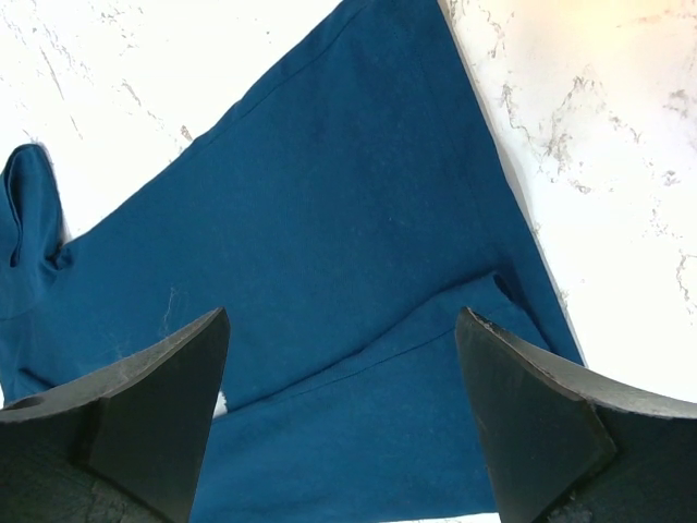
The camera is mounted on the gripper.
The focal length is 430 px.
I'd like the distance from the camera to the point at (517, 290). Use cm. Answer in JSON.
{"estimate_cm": 22.5}
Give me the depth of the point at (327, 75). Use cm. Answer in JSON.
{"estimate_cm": 24.6}
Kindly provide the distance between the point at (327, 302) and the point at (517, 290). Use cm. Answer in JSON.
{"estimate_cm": 11.8}
